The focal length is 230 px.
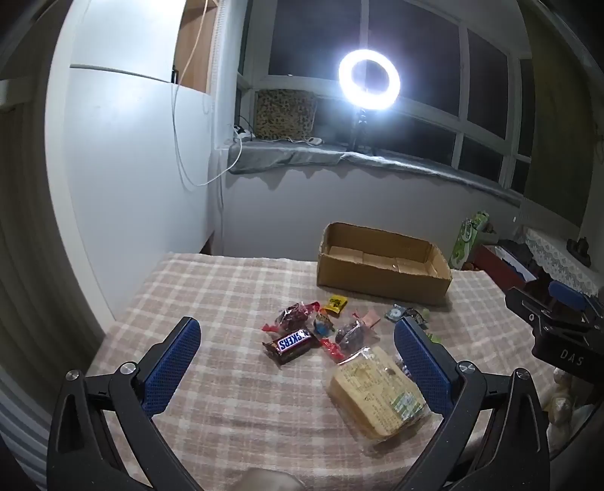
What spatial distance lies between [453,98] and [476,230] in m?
1.268

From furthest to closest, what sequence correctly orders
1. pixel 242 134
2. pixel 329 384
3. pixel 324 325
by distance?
pixel 242 134
pixel 324 325
pixel 329 384

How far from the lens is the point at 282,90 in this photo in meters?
1.193

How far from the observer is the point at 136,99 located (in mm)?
272

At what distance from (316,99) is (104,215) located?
54.20 inches

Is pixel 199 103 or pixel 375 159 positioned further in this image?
pixel 375 159

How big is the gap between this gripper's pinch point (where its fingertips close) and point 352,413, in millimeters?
168

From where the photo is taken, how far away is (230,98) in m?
0.808

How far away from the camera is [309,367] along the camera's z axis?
26.9 centimetres

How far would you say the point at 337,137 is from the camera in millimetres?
1278

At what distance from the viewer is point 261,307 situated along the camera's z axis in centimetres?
36.2

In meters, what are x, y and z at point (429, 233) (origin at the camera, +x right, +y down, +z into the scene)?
(0.587, -0.076, 0.921)

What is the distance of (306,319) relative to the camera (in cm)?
31.7

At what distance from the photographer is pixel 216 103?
65.7 cm

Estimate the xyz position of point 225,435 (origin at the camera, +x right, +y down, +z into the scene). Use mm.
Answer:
(-74, 190, 175)

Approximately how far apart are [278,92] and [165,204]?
3.781 feet

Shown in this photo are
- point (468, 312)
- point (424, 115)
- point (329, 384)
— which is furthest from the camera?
point (424, 115)

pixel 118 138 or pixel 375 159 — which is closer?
pixel 118 138

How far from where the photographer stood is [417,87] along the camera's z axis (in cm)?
121.5

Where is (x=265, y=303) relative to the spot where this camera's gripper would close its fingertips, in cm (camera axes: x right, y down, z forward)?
(-5.1, 5.1, 24.0)

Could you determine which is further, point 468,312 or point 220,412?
point 468,312

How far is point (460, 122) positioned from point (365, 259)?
1.725 m

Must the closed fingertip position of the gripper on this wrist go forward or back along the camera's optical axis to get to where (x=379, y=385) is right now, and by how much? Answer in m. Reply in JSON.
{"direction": "forward", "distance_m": 0.077}

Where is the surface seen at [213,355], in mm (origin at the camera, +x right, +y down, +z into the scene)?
(-109, 135, 267)

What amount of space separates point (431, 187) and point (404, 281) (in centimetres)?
66.2

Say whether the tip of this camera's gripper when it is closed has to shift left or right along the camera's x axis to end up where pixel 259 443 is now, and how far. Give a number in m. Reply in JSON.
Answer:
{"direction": "left", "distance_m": 0.038}

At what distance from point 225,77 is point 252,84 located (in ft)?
2.053
